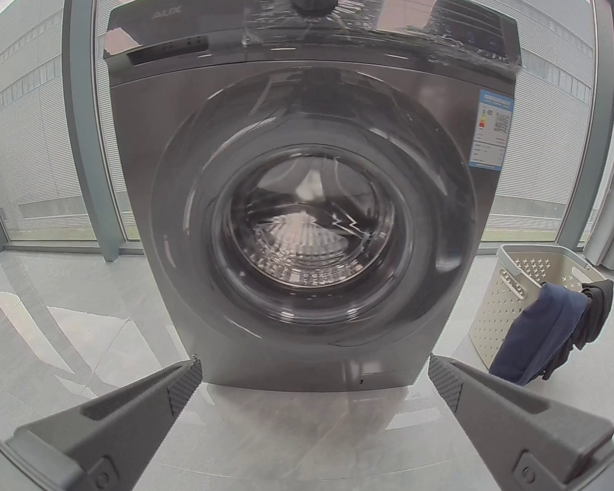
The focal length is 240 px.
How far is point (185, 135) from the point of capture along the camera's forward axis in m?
0.272

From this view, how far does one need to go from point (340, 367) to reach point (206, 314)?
32.4cm

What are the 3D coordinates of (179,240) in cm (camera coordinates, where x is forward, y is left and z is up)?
(34.0, 19.2, 0.6)

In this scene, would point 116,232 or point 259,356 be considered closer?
point 259,356

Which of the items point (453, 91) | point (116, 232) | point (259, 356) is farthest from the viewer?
point (116, 232)

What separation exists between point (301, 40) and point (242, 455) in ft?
2.535

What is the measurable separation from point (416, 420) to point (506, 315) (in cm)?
38.0

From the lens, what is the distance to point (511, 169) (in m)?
1.070

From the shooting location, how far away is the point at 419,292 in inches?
15.98

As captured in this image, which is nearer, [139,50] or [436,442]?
[139,50]

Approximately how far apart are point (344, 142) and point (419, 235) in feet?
0.616

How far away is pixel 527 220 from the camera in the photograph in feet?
4.043

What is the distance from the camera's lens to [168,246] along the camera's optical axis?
1.099ft

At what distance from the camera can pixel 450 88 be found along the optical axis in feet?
0.810

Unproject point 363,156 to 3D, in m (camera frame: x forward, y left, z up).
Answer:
(0.305, -0.075, 0.118)

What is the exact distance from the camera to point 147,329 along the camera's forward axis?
76.0cm

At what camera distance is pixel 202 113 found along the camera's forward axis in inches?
10.65

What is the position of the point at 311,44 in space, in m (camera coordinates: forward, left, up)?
(0.228, -0.005, 0.231)

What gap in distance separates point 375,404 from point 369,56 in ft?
2.419

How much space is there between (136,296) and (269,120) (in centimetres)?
100.5

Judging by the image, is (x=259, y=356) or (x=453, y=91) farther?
(x=259, y=356)

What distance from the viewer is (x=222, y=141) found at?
29.3 centimetres

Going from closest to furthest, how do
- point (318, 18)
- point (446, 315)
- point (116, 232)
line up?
point (318, 18) → point (446, 315) → point (116, 232)
